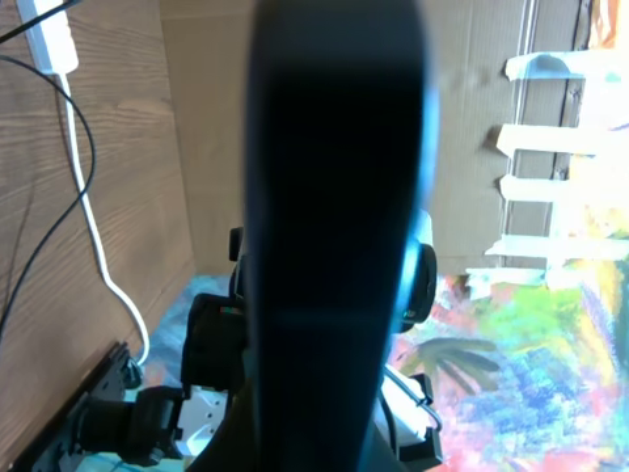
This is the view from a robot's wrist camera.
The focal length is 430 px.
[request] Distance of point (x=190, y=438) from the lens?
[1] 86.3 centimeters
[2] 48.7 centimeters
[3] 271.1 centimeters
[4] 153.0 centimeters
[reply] [2] 48.7 centimeters
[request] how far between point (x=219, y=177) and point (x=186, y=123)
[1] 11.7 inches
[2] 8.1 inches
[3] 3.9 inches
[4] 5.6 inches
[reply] [4] 5.6 inches
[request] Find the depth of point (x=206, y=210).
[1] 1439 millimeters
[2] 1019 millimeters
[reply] [2] 1019 millimeters
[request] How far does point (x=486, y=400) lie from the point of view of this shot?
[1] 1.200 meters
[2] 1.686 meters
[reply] [1] 1.200 meters
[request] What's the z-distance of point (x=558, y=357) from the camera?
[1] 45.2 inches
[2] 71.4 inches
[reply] [1] 45.2 inches
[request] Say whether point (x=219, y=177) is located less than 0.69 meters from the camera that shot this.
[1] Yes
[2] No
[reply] [2] No
